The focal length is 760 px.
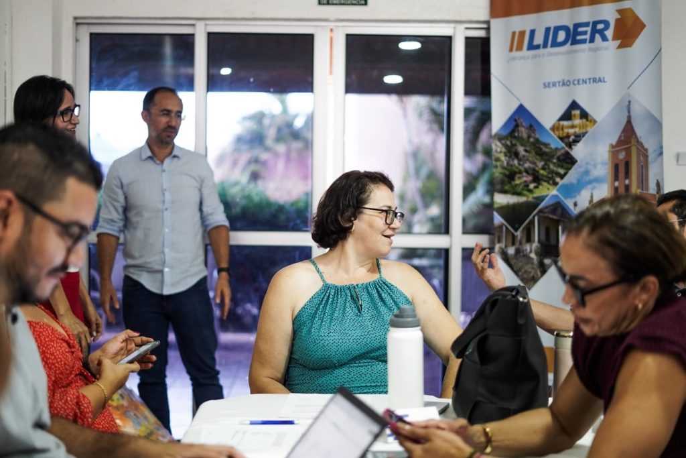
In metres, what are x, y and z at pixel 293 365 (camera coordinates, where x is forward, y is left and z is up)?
(2.34, 0.15, -0.42)

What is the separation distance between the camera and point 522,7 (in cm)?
401

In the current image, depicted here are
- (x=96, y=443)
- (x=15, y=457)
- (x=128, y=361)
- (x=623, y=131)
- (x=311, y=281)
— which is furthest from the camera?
(x=623, y=131)

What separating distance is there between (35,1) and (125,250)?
1381mm

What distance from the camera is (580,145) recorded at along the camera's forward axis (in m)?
3.96

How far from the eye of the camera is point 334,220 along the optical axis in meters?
2.54

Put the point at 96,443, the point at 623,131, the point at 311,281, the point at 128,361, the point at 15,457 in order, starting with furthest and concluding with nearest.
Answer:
the point at 623,131
the point at 311,281
the point at 128,361
the point at 96,443
the point at 15,457

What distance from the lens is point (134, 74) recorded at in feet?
14.0

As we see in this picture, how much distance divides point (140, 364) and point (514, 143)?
256 centimetres

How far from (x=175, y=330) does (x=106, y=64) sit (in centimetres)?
156

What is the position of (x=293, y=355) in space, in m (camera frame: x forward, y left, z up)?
(2.33, 0.15, -0.39)

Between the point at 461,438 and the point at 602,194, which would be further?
the point at 602,194

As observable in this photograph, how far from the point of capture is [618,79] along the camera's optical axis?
3.90 metres

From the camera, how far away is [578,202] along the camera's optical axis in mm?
3957

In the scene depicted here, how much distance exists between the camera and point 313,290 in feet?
7.80

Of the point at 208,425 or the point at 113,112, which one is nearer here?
the point at 208,425

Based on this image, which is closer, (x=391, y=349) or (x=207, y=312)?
(x=391, y=349)

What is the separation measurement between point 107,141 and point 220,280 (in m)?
1.06

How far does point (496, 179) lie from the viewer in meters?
4.05

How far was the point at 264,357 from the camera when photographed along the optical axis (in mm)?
2297

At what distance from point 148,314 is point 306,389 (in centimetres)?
178

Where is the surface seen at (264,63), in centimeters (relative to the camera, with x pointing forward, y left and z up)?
(426, 44, 93)

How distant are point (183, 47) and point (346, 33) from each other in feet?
3.02
